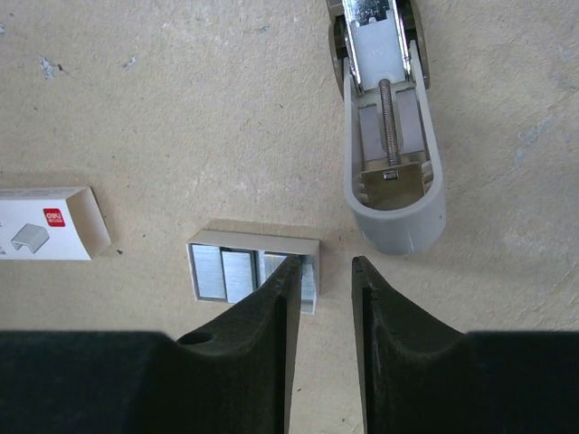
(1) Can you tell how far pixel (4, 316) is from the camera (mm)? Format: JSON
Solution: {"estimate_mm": 237}
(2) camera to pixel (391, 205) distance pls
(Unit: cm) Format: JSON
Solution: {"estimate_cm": 8.4}
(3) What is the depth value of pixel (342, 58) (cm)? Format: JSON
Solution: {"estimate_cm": 11.4}
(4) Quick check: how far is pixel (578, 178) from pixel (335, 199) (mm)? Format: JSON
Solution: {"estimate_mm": 90}
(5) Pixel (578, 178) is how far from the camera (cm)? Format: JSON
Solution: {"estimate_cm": 13.1}
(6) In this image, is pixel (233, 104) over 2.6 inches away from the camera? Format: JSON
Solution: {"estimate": true}
